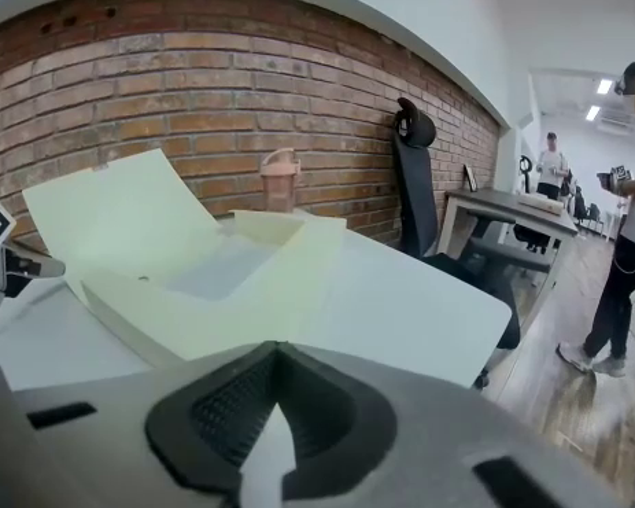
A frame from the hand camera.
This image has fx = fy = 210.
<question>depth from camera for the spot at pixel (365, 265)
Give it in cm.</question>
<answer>The spot at pixel (365, 265) sits about 32.6 centimetres away.</answer>
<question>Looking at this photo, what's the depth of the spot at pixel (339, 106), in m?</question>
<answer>Around 0.625 metres.</answer>
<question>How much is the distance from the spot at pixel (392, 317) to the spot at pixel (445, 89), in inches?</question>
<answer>That's roughly 56.2 inches.</answer>
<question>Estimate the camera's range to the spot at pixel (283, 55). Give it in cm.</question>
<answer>Estimated at 45.6 centimetres.</answer>
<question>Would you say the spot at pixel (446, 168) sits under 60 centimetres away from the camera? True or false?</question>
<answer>false</answer>
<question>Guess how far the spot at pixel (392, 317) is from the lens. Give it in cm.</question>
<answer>About 22.8 centimetres.</answer>
